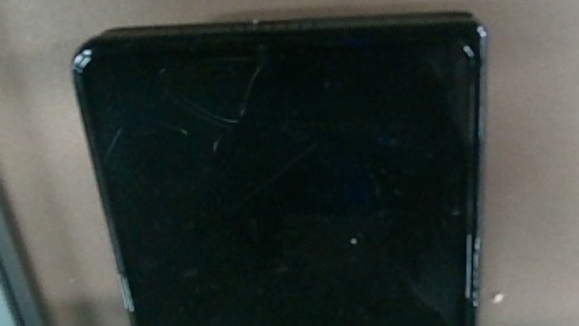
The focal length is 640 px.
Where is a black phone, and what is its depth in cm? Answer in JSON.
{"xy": [287, 166], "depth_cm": 11.7}
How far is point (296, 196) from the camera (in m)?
0.119
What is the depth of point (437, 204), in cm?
11.9
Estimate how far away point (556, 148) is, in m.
0.135
